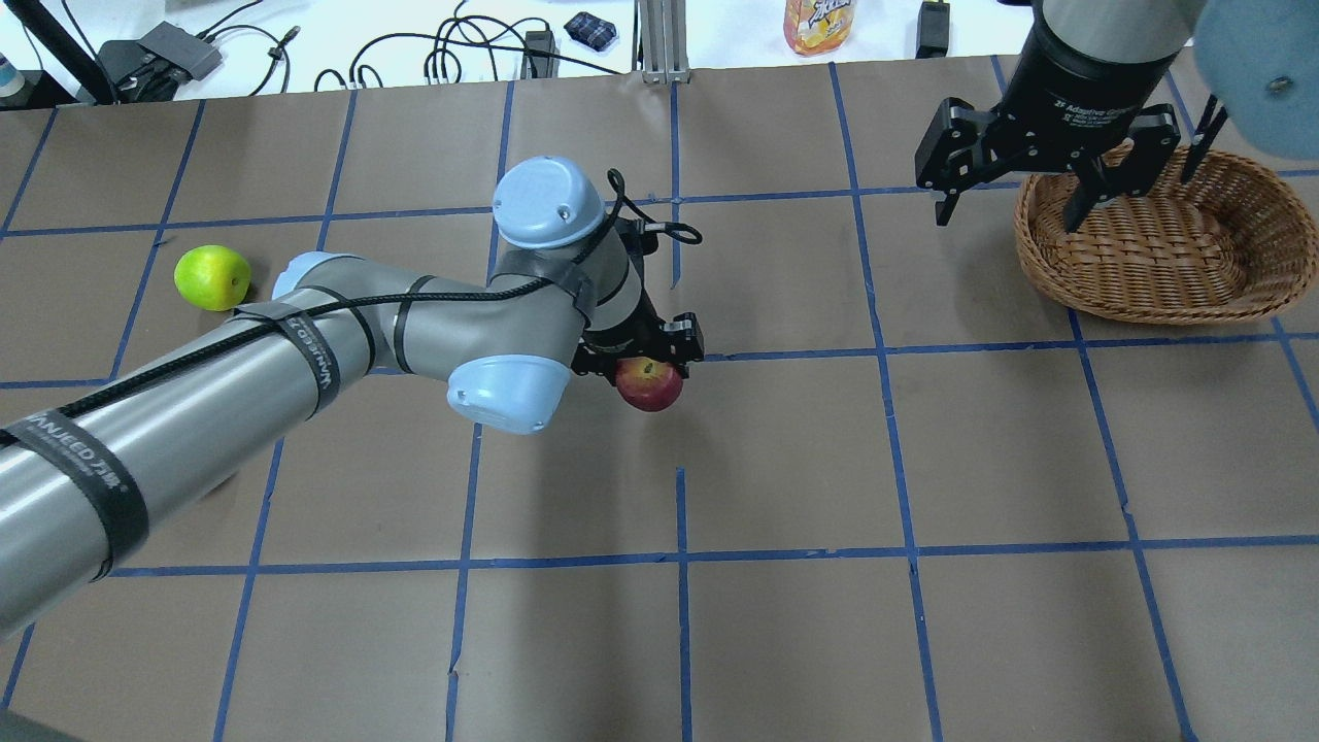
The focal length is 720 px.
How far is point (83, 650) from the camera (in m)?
0.779
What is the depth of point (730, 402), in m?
0.858
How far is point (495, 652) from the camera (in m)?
0.757
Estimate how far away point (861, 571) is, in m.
0.768
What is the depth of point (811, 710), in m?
0.716
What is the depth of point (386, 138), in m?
1.053
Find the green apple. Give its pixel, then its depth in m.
(214, 277), 0.895 m
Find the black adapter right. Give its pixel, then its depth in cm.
(933, 20), 117.6 cm
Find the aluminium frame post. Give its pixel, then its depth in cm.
(663, 23), 97.2 cm
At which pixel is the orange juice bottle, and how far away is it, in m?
(812, 28), 1.135 m
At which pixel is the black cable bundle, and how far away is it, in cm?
(531, 37), 121.3 cm
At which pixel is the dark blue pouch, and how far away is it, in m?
(597, 33), 1.204 m
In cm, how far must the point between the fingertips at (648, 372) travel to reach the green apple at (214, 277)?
56.2
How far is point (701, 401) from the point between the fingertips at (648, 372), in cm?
9.4
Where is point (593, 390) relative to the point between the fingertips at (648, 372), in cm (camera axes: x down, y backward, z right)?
2.1, -7.1, -6.9
